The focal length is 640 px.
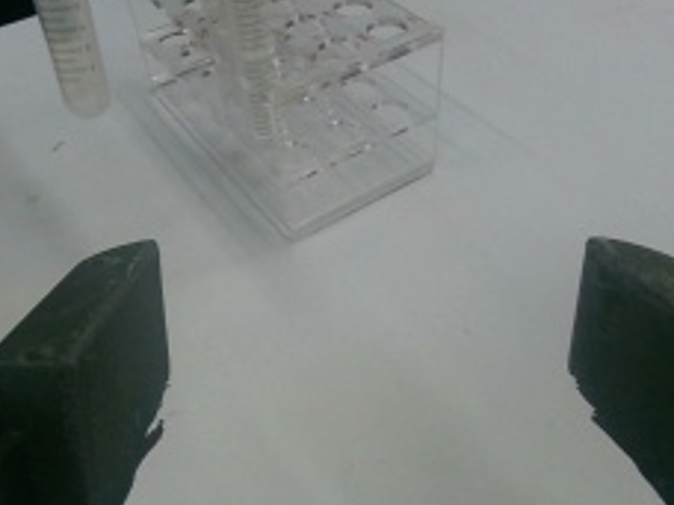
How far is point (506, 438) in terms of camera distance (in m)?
0.214

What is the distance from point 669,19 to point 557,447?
11.78 inches

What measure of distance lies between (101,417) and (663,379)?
0.069 metres

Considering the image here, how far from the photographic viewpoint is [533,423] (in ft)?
0.710

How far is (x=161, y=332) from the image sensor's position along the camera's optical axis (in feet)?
0.319

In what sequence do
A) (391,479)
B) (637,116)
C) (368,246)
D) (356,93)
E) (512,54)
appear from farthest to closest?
(512,54)
(637,116)
(356,93)
(368,246)
(391,479)

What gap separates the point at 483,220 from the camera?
285mm

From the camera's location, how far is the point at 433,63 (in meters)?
0.371

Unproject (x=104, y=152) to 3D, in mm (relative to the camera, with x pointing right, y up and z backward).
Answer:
(-120, 52, -333)

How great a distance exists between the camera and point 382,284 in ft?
0.861

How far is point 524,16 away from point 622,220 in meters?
0.178

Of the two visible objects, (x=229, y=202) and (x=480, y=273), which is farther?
(x=229, y=202)

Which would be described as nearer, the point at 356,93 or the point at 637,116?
the point at 356,93

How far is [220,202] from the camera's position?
0.302m

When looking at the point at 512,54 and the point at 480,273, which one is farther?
the point at 512,54

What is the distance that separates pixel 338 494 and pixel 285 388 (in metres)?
0.045

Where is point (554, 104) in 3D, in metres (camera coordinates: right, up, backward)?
(0.113, 0.076, -0.340)

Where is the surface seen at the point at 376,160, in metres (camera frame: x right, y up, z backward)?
(0.019, 0.043, -0.311)

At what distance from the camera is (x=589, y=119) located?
330 mm

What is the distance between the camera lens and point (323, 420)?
0.222 meters

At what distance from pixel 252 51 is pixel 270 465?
0.154m

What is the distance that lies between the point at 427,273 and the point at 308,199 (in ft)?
0.212

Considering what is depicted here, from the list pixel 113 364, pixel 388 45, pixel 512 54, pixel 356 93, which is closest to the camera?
pixel 113 364
